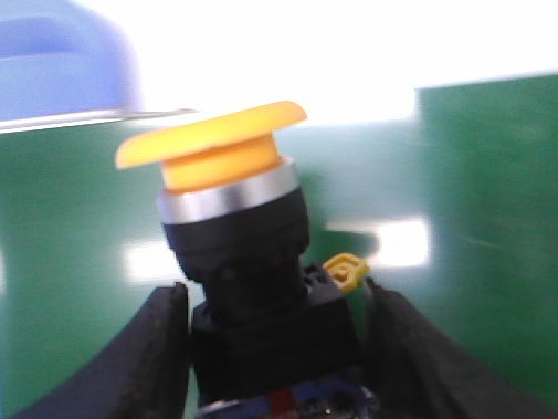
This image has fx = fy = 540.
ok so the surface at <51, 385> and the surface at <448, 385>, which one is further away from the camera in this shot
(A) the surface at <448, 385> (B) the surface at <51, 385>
(B)

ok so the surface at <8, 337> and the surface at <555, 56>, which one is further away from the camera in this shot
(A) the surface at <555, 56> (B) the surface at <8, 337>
(A)

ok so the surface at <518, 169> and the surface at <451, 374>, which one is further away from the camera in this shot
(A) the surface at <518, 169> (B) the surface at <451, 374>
(A)

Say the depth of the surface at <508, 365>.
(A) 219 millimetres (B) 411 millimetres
(A)

